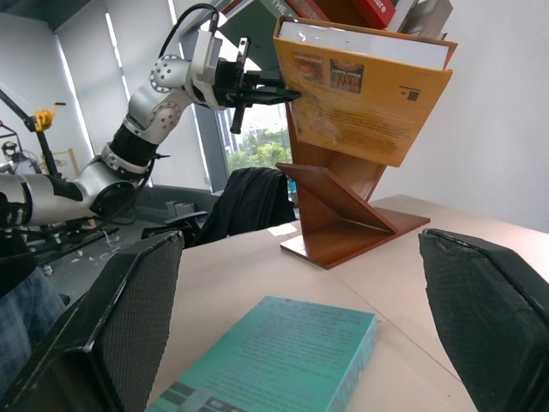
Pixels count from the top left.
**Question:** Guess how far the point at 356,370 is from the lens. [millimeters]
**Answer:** about 339 millimeters

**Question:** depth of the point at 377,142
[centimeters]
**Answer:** about 47.5 centimeters

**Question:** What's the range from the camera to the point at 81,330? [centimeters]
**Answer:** about 5.9 centimeters

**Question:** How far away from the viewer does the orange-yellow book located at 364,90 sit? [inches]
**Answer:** about 15.4 inches

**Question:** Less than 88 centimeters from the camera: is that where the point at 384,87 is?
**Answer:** yep

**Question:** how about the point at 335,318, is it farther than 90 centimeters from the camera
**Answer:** nope

